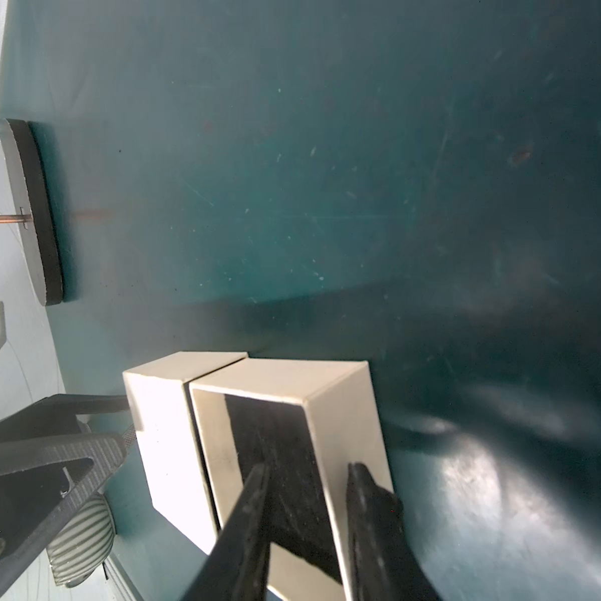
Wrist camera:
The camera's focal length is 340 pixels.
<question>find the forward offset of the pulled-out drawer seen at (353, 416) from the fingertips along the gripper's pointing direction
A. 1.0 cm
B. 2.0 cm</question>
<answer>B. 2.0 cm</answer>
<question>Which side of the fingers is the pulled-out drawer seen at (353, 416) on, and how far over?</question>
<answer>Right by 1.8 cm.</answer>
